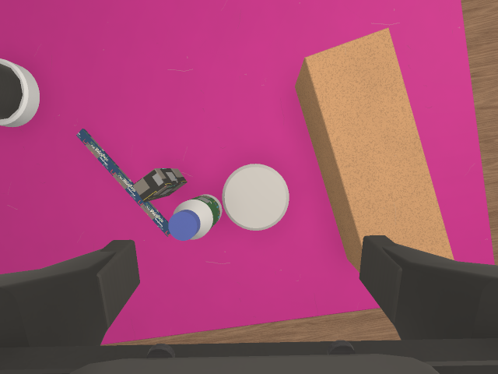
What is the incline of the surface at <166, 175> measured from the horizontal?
90 deg
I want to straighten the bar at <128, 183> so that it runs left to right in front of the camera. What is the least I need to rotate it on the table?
48 deg
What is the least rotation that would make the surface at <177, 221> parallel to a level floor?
0 deg
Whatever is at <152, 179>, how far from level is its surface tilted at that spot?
0 deg
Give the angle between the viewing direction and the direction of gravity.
6 deg
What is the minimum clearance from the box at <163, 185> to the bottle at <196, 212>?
25mm
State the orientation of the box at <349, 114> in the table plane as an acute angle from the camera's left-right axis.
72 deg
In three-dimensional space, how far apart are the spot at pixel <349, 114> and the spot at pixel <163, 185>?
209mm
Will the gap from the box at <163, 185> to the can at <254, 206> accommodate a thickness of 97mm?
no
